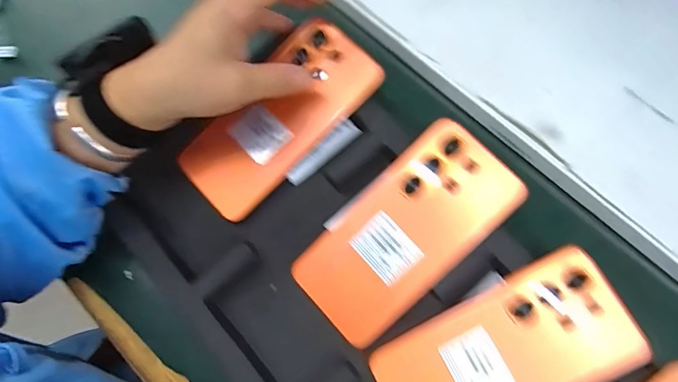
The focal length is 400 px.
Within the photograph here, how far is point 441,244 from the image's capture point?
0.290m

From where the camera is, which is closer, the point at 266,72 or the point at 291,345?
the point at 266,72

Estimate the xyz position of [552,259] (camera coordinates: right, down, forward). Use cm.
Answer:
(14.7, 4.7, 27.5)

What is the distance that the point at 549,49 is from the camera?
1.211 ft

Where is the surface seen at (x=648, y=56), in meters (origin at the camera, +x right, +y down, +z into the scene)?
(0.260, -0.113, 0.334)

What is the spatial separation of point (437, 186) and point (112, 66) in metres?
0.244

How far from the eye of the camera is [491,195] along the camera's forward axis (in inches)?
11.18

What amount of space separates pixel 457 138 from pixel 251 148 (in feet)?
0.520

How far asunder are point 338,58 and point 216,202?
0.495 feet

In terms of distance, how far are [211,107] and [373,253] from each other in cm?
15.4

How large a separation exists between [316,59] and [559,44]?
0.740 feet

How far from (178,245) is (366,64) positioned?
0.207 m

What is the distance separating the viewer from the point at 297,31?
1.073 feet

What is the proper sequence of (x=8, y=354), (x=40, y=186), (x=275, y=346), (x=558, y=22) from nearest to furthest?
(x=8, y=354)
(x=40, y=186)
(x=275, y=346)
(x=558, y=22)

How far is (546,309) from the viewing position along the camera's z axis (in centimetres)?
27.0

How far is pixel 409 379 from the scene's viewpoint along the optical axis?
0.278 meters

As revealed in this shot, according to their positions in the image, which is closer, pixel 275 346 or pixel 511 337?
pixel 511 337

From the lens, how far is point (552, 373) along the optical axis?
0.264m

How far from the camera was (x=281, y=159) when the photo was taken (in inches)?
12.49

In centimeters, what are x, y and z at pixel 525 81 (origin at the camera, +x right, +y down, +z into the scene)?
(17.8, -10.5, 37.9)

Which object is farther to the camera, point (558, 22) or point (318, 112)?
point (558, 22)

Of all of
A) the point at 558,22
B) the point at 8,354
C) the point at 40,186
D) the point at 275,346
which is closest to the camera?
the point at 8,354

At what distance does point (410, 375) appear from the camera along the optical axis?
0.278 m
